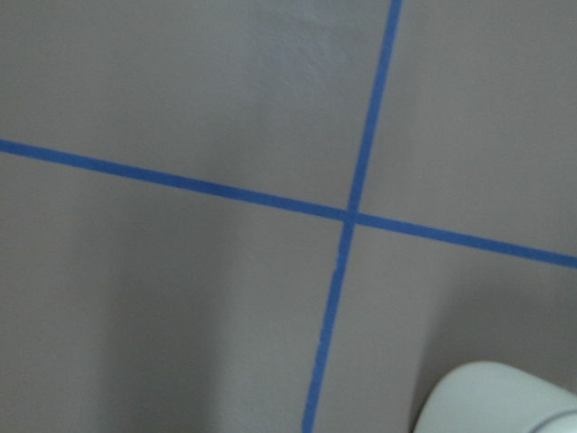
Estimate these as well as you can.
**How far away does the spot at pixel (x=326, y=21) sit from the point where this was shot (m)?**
About 0.362 m.

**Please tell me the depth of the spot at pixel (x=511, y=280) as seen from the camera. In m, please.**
About 0.365 m.

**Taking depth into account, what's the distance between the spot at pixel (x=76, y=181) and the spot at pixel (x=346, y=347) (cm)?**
About 26.2 cm.

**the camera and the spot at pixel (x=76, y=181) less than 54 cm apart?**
Yes.

